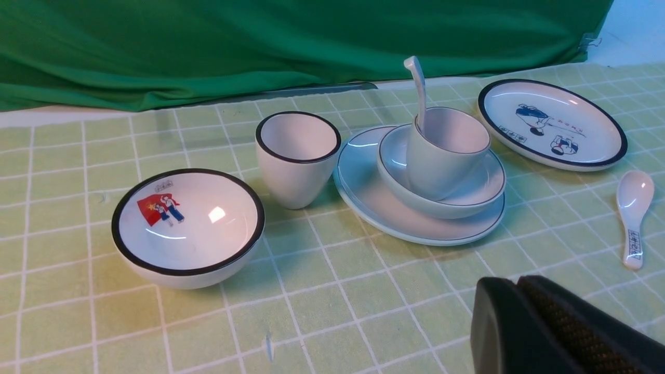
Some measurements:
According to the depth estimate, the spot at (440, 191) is 44.9 cm from the camera.
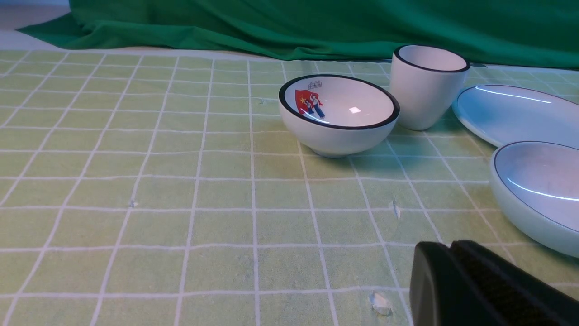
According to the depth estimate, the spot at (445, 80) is 39.4 cm from the camera.
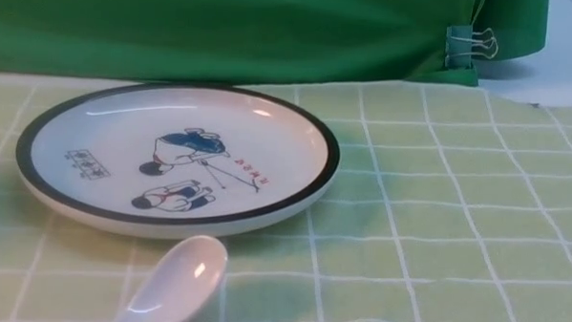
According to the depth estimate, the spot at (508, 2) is 69.6 cm from the camera.
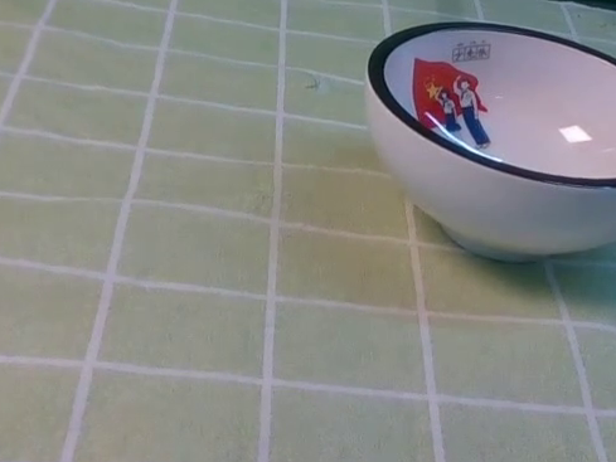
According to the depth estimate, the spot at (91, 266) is 35.0 cm from the camera.
